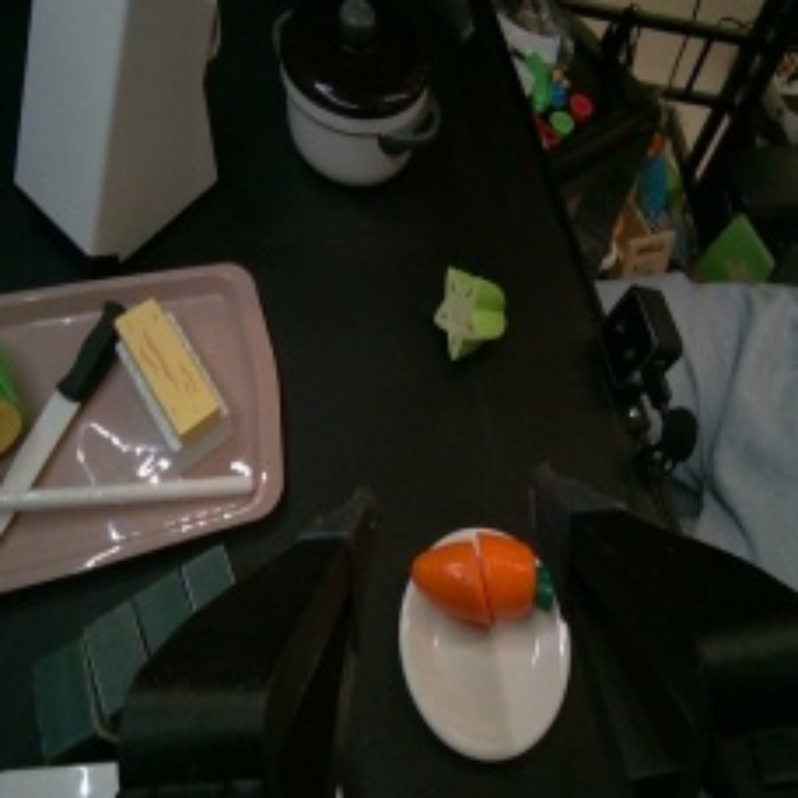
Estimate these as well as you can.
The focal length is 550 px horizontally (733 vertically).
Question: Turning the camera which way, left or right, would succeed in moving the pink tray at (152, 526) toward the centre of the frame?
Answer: left

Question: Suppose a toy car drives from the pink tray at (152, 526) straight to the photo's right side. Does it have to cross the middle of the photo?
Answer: yes

